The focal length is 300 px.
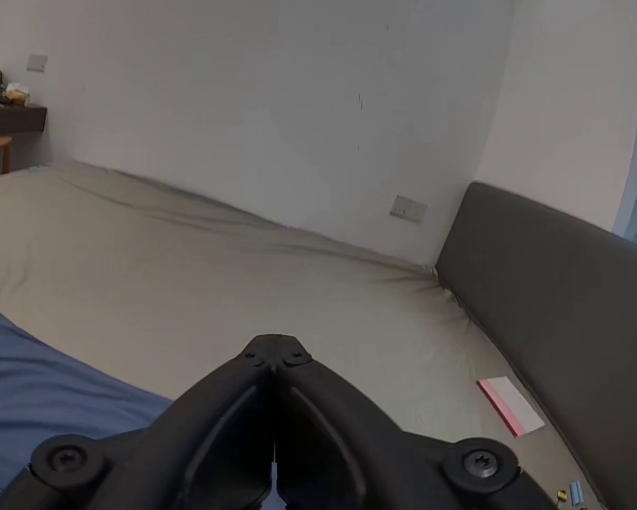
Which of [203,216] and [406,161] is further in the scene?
[406,161]

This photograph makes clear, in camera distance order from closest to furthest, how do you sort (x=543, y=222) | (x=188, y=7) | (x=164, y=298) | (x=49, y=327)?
(x=49, y=327) → (x=164, y=298) → (x=543, y=222) → (x=188, y=7)

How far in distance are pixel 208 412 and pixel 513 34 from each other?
6.087 ft

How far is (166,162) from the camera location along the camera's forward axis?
4.028 ft

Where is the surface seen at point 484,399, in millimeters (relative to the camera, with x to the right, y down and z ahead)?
(440, 387, 671)

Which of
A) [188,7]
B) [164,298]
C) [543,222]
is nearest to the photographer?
[164,298]

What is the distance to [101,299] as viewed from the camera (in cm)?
52.2

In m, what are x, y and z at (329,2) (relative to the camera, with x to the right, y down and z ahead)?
(0.089, -1.100, 1.008)

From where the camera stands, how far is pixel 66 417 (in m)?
0.285

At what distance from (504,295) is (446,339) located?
0.290 m

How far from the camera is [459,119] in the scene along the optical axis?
1.257 meters

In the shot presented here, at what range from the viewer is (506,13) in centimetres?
104.0

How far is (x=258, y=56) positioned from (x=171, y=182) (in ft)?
2.341

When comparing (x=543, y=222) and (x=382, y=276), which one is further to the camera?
(x=382, y=276)

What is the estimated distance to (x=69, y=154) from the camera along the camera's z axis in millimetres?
1147

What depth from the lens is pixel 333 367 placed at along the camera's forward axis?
63.6 centimetres

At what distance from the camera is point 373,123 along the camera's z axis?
4.074ft

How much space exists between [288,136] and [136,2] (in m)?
1.049

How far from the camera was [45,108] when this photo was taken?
3.321 ft

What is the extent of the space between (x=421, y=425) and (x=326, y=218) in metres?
1.011

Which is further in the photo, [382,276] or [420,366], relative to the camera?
[382,276]

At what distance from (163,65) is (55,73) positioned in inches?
27.75

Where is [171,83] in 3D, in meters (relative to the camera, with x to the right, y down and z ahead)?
(-0.655, -0.764, 1.088)
